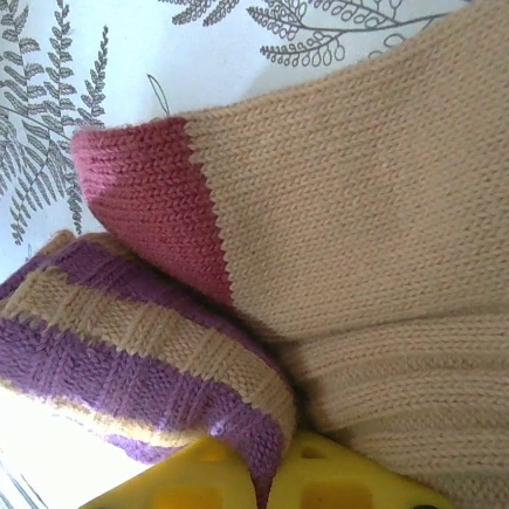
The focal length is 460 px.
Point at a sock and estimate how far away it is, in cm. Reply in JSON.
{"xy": [84, 332], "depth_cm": 7.5}
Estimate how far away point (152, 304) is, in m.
0.08
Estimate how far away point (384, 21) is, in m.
0.07
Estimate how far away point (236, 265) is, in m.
0.08
